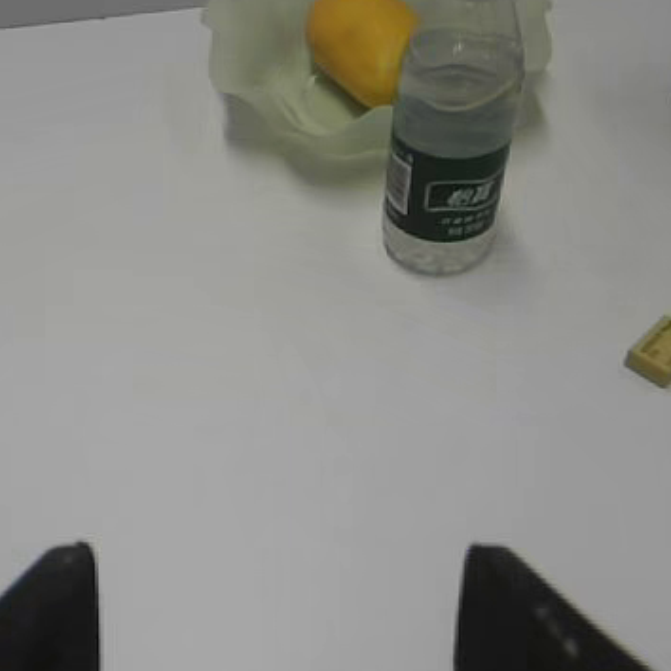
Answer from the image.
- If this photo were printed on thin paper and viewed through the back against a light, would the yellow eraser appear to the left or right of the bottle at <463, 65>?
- left
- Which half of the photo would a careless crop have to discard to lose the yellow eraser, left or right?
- right
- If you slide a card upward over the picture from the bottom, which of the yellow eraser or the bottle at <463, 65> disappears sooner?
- the yellow eraser
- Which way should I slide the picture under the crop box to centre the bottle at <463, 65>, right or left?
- left
